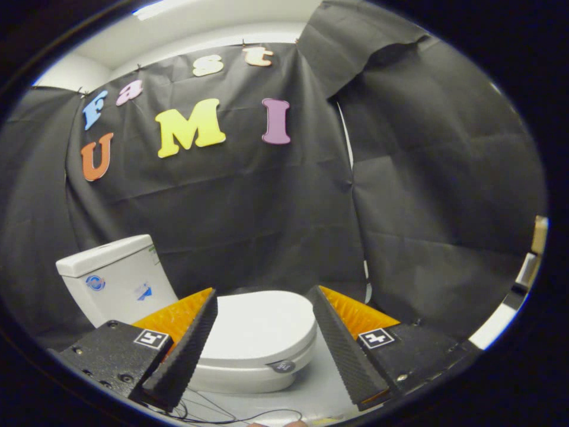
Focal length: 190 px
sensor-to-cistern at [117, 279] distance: 32.2 cm
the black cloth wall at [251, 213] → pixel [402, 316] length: 100.4 cm
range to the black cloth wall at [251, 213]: 103.3 cm
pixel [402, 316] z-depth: 61.3 cm
